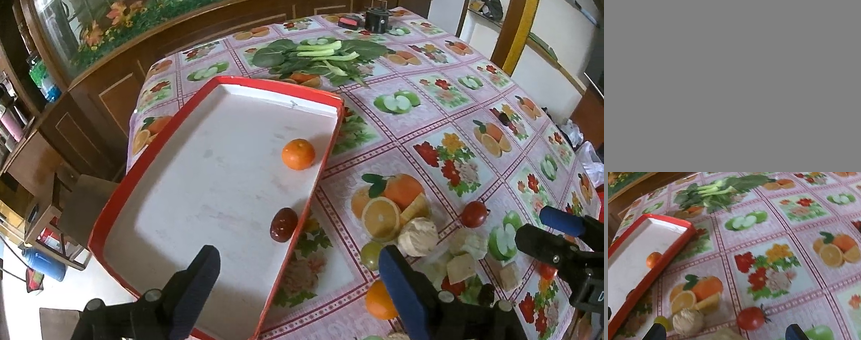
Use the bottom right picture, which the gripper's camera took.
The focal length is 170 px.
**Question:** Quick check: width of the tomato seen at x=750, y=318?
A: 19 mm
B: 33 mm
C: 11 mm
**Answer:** B: 33 mm

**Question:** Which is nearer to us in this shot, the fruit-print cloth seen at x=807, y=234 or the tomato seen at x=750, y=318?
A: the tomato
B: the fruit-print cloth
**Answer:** A: the tomato

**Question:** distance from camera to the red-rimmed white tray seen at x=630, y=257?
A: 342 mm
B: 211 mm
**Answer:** A: 342 mm

